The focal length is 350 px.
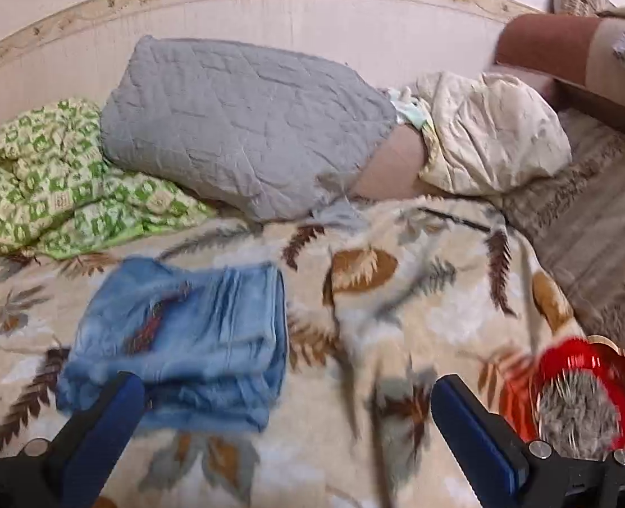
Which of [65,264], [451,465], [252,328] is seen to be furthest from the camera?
[65,264]

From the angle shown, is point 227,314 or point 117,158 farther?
point 117,158

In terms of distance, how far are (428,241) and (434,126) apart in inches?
12.09

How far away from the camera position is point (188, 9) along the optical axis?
0.736 m

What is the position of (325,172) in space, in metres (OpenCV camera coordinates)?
(0.023, -0.142, 0.587)

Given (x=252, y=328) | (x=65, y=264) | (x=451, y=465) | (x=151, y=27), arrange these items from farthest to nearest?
1. (x=151, y=27)
2. (x=65, y=264)
3. (x=252, y=328)
4. (x=451, y=465)

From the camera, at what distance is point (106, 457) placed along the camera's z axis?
6.9 centimetres

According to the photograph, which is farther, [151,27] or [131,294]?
[151,27]

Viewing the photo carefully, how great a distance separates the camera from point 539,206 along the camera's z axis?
568 mm

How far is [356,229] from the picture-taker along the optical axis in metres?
0.599

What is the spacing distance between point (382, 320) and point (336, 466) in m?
0.149

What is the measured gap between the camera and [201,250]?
21.16 inches

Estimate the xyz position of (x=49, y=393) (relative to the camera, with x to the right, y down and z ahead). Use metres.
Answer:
(-0.286, 0.151, 0.274)

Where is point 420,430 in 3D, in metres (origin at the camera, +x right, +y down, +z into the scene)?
(0.092, 0.143, 0.247)

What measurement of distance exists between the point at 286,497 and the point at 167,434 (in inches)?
4.86

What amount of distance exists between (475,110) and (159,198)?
2.268ft

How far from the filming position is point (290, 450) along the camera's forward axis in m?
0.263

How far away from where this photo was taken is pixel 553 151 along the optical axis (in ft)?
1.803

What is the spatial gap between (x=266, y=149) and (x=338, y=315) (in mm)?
320

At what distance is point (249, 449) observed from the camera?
10.27 inches

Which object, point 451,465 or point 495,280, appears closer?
point 451,465

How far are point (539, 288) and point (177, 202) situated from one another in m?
0.625

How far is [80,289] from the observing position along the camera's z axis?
1.421 ft
